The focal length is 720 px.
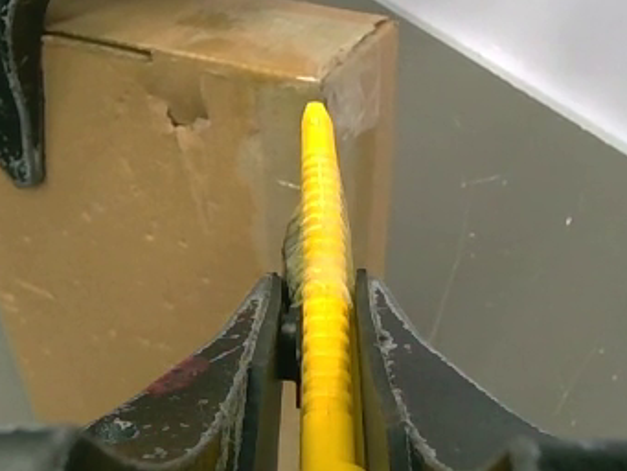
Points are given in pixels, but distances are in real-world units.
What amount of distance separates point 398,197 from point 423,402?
19.83 inches

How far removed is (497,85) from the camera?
70.5 centimetres

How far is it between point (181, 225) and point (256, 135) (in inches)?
2.28

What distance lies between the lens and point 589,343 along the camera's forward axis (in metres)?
0.52

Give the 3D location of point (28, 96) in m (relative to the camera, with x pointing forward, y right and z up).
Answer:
(0.262, -0.103, 0.050)

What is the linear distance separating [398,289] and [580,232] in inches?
6.92

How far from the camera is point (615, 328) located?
53.5cm

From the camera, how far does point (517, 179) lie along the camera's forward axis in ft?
2.04

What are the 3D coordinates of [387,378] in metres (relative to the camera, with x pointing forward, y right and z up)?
(0.104, 0.011, -0.020)

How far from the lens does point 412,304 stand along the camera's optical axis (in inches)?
20.72

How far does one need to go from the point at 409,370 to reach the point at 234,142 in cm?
14.8

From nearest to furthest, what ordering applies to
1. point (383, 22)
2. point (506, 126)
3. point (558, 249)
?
1. point (383, 22)
2. point (558, 249)
3. point (506, 126)

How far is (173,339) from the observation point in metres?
0.31

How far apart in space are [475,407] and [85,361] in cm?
29.7

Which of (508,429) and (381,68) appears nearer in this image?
(508,429)

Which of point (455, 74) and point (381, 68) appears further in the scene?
point (455, 74)

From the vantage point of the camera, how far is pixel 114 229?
29.1 centimetres

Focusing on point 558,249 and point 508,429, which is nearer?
point 508,429

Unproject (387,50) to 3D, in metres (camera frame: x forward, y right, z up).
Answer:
(0.251, 0.026, 0.065)

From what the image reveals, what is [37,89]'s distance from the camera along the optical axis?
26.3 centimetres

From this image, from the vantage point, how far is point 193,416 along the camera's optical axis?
0.09 meters

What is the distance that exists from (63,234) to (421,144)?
0.39 m

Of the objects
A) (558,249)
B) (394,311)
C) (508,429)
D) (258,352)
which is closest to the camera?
(508,429)
